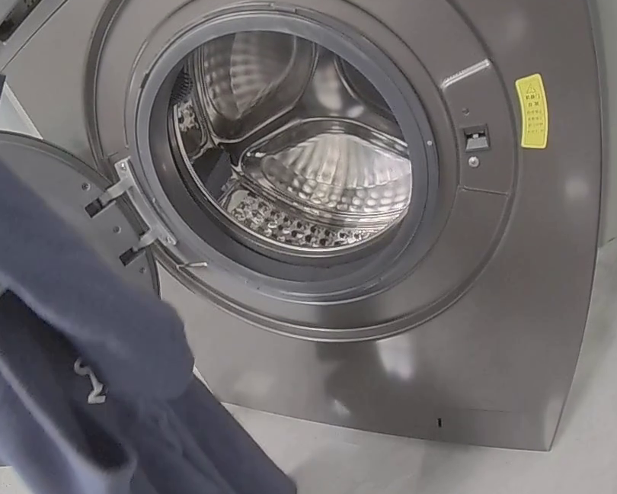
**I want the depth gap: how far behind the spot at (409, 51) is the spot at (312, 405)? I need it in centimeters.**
32.5

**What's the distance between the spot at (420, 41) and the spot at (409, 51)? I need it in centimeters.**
1.1

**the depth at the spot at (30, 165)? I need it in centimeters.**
36.6

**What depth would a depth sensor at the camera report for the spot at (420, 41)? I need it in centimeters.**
29.4

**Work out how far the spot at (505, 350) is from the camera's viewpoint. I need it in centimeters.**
42.6

